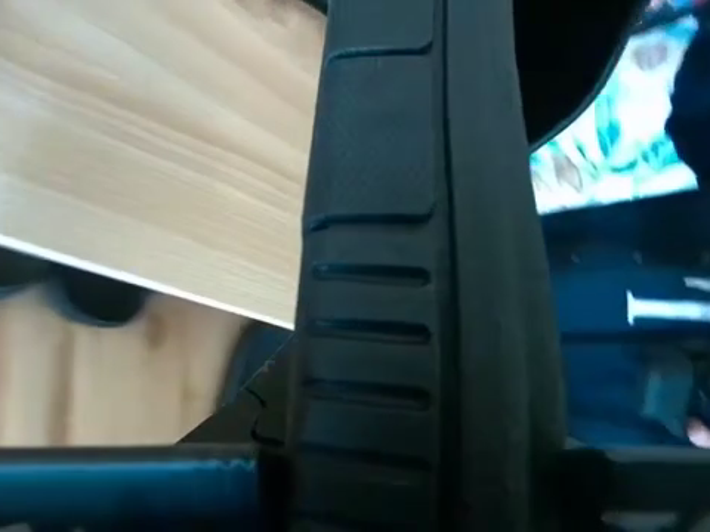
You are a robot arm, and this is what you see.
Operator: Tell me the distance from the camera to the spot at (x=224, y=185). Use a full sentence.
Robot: In camera coordinates, the spot at (x=224, y=185) has a depth of 288 mm.
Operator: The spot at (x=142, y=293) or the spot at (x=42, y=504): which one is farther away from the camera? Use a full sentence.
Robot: Of the spot at (x=142, y=293) and the spot at (x=42, y=504), the more remote from the camera is the spot at (x=142, y=293).
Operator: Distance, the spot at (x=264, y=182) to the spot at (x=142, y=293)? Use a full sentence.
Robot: A string stretched from the spot at (x=264, y=182) to the spot at (x=142, y=293) would measure 138 mm.
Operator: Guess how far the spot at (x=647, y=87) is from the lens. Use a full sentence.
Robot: The spot at (x=647, y=87) appears at a camera distance of 1891 mm.
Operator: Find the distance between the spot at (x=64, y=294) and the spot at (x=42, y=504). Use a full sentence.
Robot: Between the spot at (x=64, y=294) and the spot at (x=42, y=504), the distance is 337 mm.
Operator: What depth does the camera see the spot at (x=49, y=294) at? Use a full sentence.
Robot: The depth of the spot at (x=49, y=294) is 326 mm.
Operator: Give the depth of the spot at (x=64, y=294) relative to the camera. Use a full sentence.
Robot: The estimated depth of the spot at (x=64, y=294) from the camera is 318 mm.
